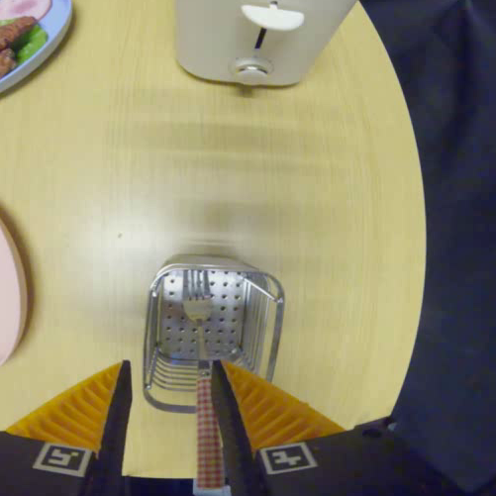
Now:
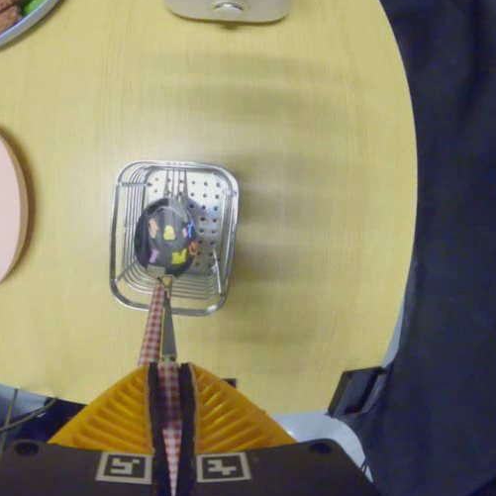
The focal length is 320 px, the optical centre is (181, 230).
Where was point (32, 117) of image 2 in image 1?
[26, 187]
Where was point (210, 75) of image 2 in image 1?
[226, 147]
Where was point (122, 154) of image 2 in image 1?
[130, 237]
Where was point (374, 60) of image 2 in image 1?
[386, 124]
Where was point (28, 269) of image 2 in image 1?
[28, 355]
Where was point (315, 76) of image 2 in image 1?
[331, 147]
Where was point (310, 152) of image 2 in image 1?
[328, 230]
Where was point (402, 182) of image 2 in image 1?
[412, 250]
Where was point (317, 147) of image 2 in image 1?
[334, 223]
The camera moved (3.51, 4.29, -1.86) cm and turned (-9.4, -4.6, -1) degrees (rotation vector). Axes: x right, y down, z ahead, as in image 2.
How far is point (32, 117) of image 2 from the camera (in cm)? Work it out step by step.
Same point in image 1: (26, 187)
Lens distortion: too large to triangulate
Depth ≈ 29.1 cm
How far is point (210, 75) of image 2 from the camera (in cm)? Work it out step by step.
Same point in image 1: (226, 147)
Lens distortion: too large to triangulate
Depth ≈ 27.1 cm
